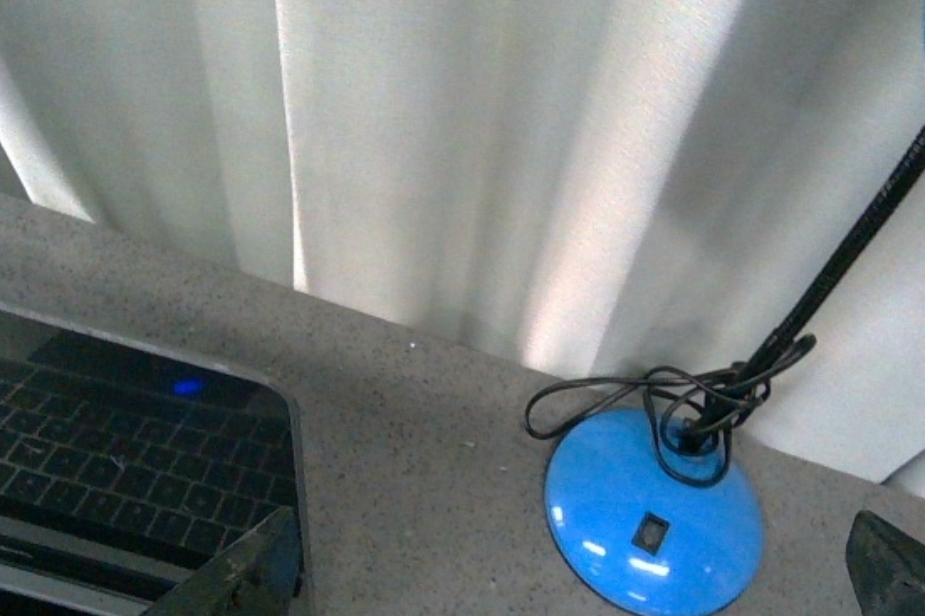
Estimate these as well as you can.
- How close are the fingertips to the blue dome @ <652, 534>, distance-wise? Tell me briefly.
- Approximately 0.291 meters.
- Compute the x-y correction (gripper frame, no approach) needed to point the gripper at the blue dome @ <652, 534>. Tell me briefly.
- Go 0.074 meters right and 0.193 meters down.
